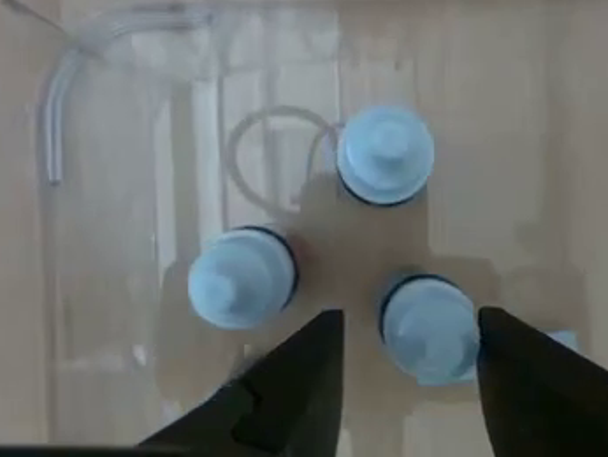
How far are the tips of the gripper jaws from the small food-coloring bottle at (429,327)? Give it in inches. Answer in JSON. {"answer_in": 0.4}
